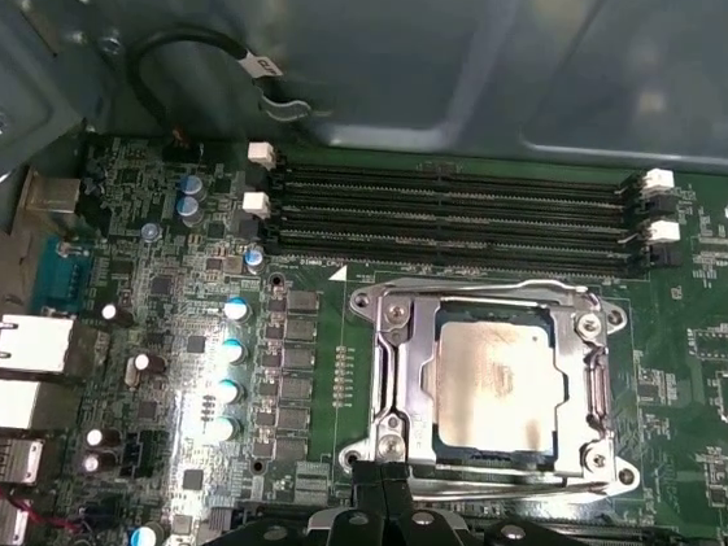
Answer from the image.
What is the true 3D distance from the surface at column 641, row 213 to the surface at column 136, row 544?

20.7 centimetres or so.

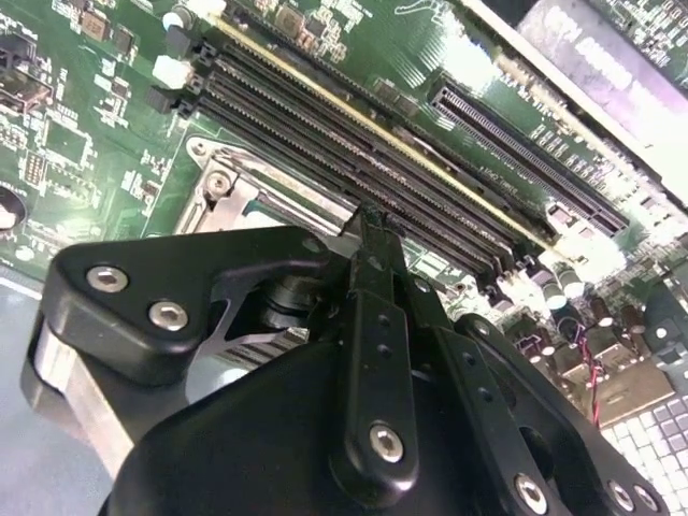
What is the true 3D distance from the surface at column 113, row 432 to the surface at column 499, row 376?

8.3 centimetres or so.

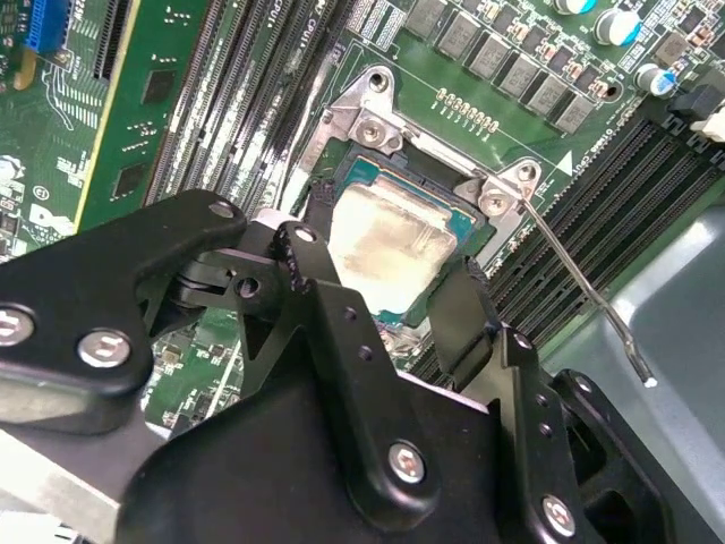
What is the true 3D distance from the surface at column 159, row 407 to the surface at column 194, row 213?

15.2 centimetres or so.

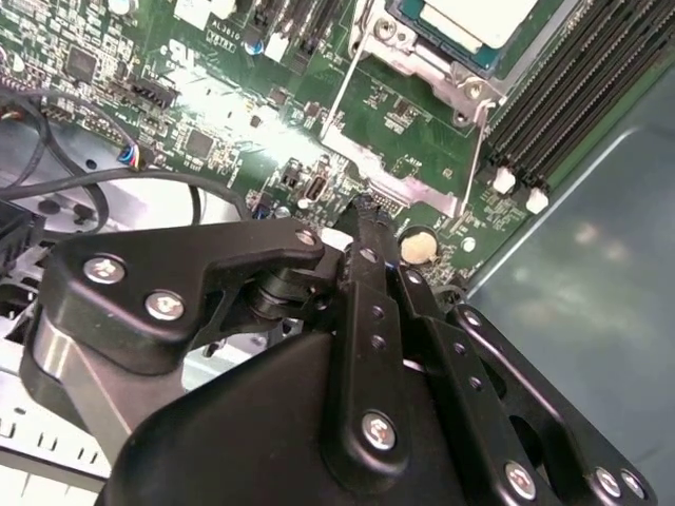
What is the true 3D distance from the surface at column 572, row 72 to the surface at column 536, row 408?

15.0 centimetres or so.

